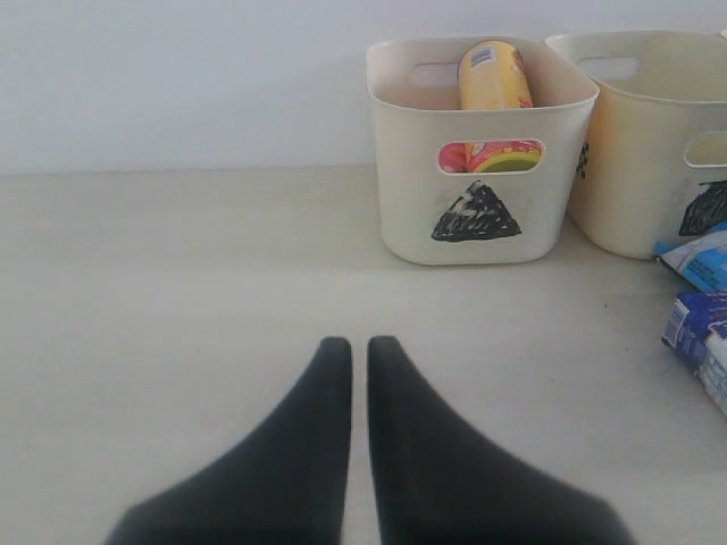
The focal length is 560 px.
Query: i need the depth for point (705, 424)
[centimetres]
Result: 35
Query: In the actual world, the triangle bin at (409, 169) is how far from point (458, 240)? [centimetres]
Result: 8
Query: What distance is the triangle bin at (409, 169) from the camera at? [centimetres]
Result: 44
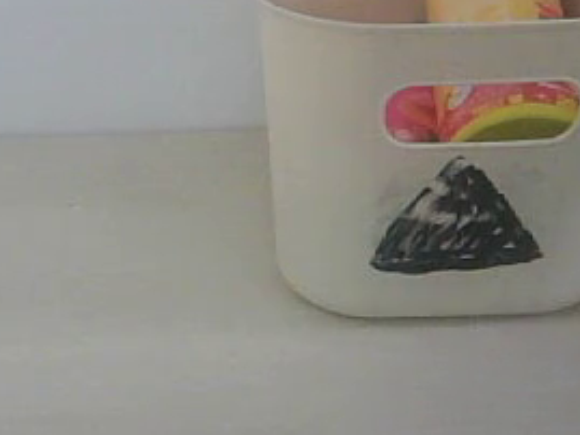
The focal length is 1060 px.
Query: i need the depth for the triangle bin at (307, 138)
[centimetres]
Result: 45
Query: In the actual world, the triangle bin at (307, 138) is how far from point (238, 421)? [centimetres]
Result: 12
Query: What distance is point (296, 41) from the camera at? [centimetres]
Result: 43
